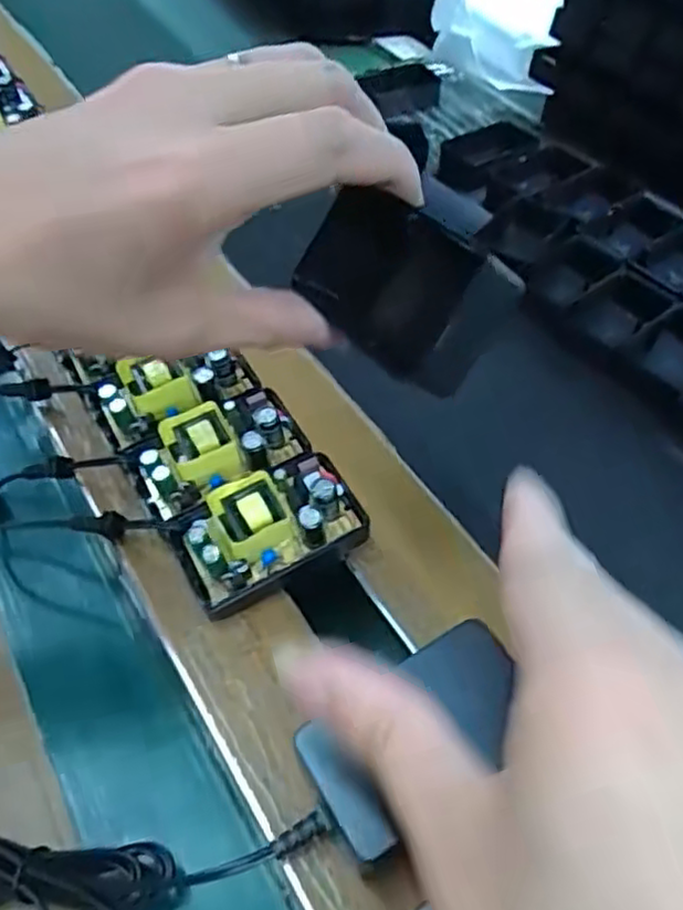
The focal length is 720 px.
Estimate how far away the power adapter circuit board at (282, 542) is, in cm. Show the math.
Edges: (185, 573), (348, 487)
True span: about 7.1 cm
Span in pixels = sqrt((348 - 185)^2 + (573 - 487)^2) = 184 px
Distance = focal length * true span / span in pixels = 720 * 7.1 / 184 = 27.8 cm
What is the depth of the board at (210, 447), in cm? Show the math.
Edges: (136, 486), (287, 409)
True span: about 7.0 cm
Span in pixels = sqrt((287 - 136)^2 + (486 - 409)^2) = 169 px
Distance = focal length * true span / span in pixels = 720 * 7.0 / 169 = 29.8 cm
